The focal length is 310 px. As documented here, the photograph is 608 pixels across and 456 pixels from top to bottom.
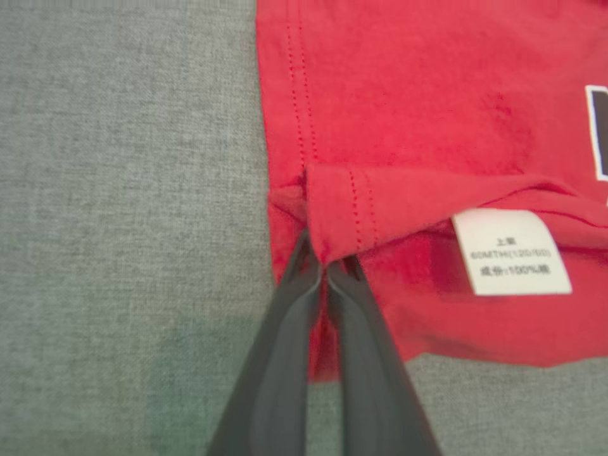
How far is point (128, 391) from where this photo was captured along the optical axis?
9.2 centimetres

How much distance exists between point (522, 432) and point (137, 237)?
0.504 feet

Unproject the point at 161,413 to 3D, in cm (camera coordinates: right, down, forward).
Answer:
(-4.2, 5.5, 9.3)

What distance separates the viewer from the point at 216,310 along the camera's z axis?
0.100 m

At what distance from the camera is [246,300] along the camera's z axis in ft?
0.333

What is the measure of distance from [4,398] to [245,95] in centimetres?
12.1

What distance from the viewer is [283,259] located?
103mm

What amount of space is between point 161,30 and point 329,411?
149mm

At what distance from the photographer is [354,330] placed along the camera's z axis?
0.225 feet

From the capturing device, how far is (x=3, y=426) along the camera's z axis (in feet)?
0.281

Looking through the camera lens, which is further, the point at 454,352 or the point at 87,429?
the point at 454,352

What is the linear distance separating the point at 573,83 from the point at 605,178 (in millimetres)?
46

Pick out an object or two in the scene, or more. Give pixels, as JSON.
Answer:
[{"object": "single white care label", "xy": [510, 254]}]

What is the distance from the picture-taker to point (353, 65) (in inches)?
4.89

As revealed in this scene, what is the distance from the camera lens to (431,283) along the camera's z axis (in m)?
0.111

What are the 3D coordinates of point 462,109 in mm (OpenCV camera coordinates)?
(68, -51, 128)

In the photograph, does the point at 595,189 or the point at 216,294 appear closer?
the point at 216,294

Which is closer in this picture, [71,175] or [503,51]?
[71,175]
